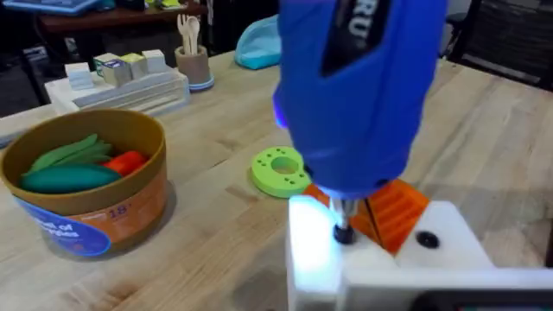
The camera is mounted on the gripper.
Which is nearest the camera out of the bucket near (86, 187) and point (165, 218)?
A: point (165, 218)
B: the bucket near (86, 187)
B
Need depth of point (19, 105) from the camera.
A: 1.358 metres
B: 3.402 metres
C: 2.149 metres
C
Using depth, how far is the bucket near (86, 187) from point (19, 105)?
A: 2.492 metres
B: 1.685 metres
A
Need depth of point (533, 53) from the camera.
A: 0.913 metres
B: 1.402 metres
B
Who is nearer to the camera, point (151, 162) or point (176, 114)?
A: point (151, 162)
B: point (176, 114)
A
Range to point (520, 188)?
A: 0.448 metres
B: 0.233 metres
A
